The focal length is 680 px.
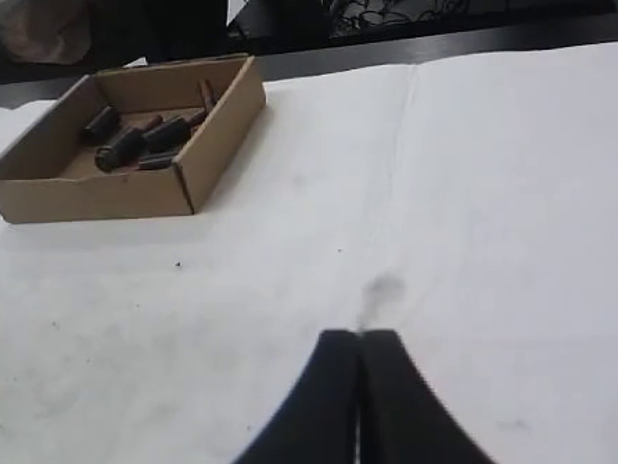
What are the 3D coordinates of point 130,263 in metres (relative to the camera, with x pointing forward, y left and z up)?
(0.423, 0.107, -0.019)

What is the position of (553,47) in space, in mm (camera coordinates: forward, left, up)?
(519, -194, 146)

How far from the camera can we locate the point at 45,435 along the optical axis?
0.331 m

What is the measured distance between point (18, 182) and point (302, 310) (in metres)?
0.234

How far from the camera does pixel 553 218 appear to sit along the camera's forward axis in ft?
1.191

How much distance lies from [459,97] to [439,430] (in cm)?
43.5

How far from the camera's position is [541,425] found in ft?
0.887

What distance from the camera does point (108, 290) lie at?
0.406m

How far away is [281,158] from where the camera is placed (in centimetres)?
48.0

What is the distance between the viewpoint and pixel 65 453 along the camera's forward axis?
0.319 m

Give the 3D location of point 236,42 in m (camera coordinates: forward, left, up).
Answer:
(1.789, 0.192, 0.502)

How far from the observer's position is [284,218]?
422 millimetres

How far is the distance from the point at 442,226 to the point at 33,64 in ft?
5.537

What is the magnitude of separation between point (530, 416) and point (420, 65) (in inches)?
13.52

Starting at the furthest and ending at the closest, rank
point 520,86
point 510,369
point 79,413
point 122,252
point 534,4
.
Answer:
point 534,4 → point 520,86 → point 122,252 → point 79,413 → point 510,369

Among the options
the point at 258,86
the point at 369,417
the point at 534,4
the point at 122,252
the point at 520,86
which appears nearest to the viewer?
the point at 369,417

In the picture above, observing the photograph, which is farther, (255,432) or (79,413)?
(79,413)

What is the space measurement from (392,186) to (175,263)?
14.0 cm

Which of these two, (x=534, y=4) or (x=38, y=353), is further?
(x=534, y=4)

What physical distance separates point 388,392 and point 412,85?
45.6cm

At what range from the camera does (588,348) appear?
293 millimetres

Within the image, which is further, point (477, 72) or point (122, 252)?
point (477, 72)

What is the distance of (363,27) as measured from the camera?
2.438m
